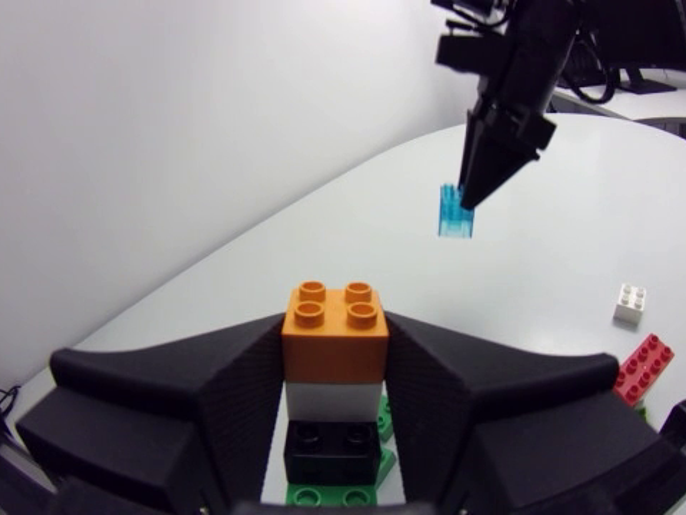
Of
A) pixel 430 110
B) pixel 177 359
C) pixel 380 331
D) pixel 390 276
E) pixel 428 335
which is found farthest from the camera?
pixel 430 110

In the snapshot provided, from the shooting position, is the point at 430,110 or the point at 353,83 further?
the point at 430,110

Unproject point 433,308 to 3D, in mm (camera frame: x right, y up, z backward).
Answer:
(100, -57, -346)

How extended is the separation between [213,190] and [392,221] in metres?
0.38

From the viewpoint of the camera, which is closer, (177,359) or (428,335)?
(177,359)

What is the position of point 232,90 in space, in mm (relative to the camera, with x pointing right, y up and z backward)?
(-234, 350, -594)

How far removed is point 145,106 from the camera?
0.50 metres

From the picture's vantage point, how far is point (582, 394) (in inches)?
1.57

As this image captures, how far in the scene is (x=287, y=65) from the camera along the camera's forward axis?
64.6 cm

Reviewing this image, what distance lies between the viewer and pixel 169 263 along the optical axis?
0.62 meters

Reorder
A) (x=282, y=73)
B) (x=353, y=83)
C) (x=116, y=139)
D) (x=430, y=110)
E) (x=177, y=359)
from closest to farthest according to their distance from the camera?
(x=177, y=359) → (x=116, y=139) → (x=282, y=73) → (x=353, y=83) → (x=430, y=110)

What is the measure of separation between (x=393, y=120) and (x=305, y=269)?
60.5 cm

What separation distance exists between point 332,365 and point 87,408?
0.07m

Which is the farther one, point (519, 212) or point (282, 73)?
point (282, 73)

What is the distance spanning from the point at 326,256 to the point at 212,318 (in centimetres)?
20.1

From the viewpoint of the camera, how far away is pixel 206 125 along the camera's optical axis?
588mm

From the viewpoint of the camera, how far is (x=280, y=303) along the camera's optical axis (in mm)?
440

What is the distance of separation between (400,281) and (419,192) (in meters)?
0.25

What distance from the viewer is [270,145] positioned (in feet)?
2.25

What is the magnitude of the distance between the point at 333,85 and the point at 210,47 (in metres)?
0.32

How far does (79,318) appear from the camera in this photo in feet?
1.69

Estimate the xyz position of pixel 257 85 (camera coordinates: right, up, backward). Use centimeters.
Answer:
(-18.6, 37.5, -62.2)

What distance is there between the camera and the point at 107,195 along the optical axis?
503 millimetres
